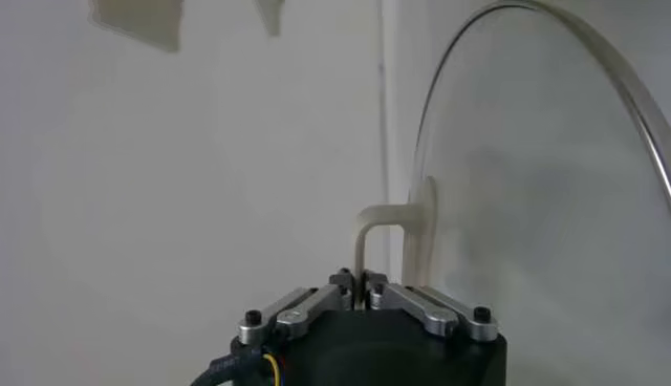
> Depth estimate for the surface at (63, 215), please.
0.47 m
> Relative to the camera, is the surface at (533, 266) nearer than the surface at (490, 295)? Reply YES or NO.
YES
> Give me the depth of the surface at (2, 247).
0.47 m
